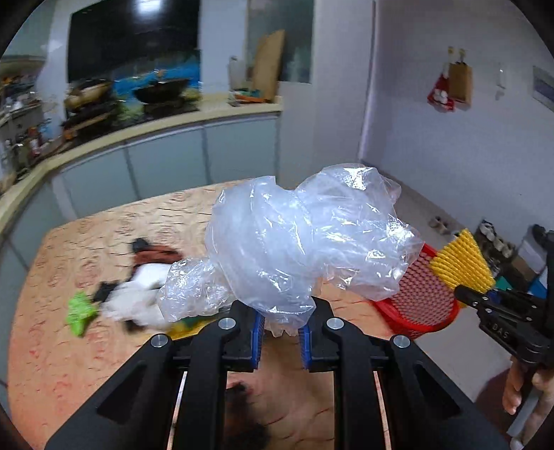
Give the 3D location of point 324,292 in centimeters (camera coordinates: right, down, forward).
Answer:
(6.4, 9.0, 27.9)

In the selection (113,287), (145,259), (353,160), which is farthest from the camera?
(353,160)

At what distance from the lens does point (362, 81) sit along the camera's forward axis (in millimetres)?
778

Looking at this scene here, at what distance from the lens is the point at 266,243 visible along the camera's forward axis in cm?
9.1

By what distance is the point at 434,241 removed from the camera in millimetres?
1366

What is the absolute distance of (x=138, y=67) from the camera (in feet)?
2.855

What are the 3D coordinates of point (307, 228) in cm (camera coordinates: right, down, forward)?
(1.3, 0.1, 9.4)

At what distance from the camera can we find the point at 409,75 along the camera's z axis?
1368mm

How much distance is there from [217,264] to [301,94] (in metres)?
0.919

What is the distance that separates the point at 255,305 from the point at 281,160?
110.7cm

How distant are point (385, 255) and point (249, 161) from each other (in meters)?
1.065

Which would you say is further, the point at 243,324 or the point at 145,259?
the point at 145,259

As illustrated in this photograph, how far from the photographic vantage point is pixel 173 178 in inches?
36.42

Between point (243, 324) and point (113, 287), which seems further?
point (113, 287)

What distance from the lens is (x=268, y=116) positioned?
0.983 metres

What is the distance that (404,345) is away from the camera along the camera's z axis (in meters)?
0.059

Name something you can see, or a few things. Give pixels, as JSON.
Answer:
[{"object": "clear plastic bag", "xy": [303, 238]}]

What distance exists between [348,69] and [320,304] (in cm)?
97.9
